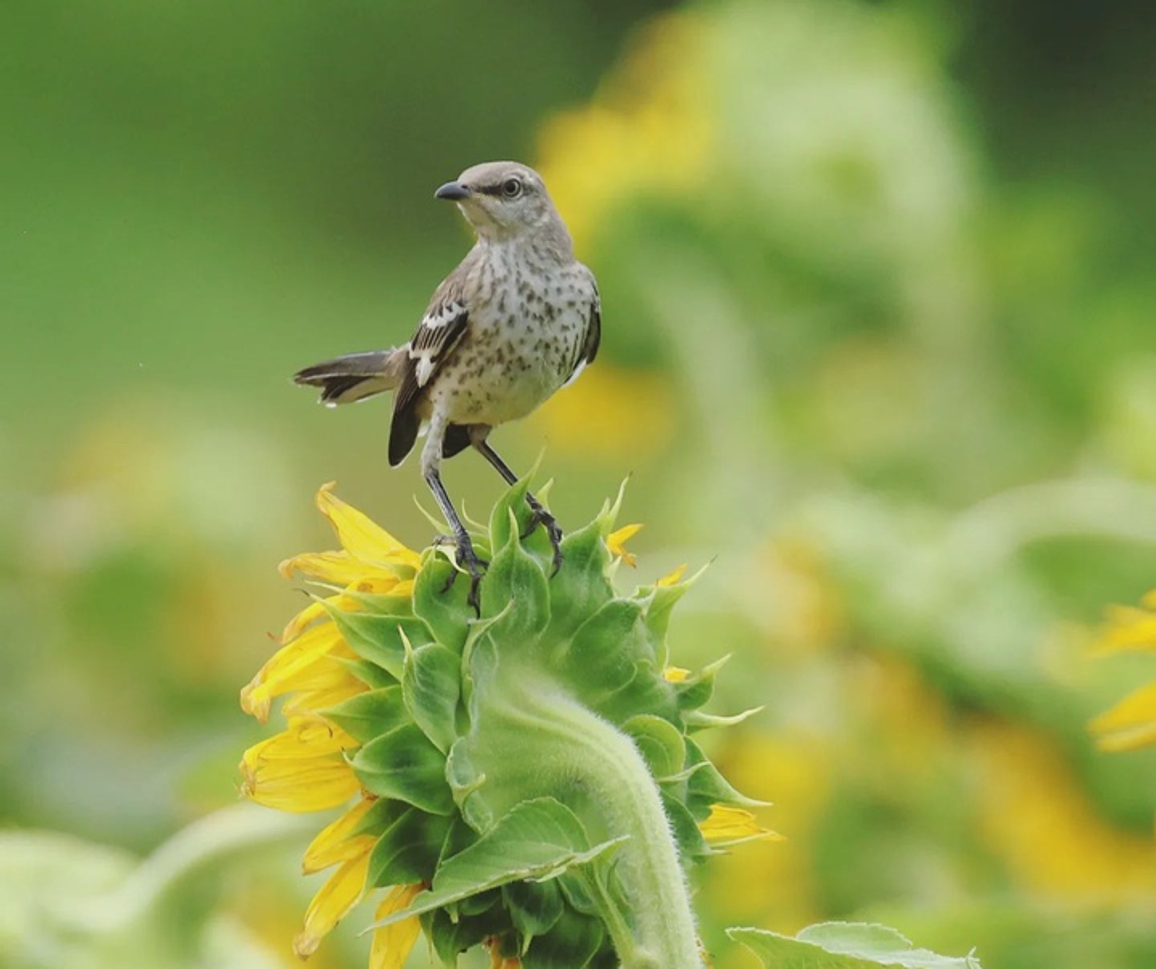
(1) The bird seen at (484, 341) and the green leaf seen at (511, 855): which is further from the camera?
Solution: The bird is farther.
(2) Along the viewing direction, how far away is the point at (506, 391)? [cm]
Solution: It's about 112.3 cm away.
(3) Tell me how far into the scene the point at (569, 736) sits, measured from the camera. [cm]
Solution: That's 93.4 cm.
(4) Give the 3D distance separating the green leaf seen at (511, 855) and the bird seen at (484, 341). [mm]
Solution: About 270 mm, straight-line.
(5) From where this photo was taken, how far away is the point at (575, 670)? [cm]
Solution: Around 95.8 cm.
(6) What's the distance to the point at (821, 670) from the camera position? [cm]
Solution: It's roughly 153.2 cm from the lens.
